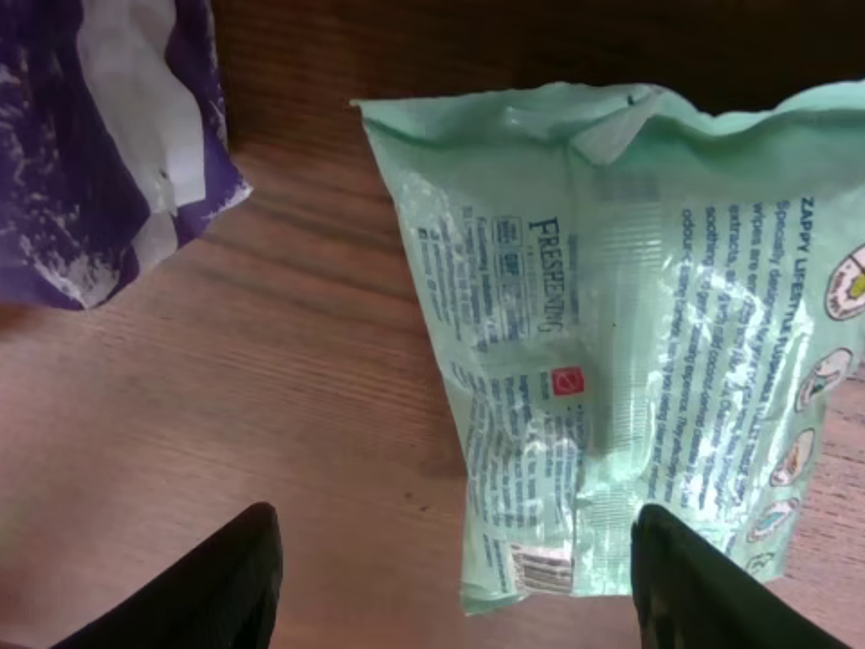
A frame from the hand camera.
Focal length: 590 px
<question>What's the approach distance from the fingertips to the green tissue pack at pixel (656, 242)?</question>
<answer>0.012 metres</answer>
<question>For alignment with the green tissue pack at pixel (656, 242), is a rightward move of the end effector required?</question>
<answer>Yes</answer>
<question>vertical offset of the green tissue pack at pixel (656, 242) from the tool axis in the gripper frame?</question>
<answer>Up by 0.046 metres</answer>
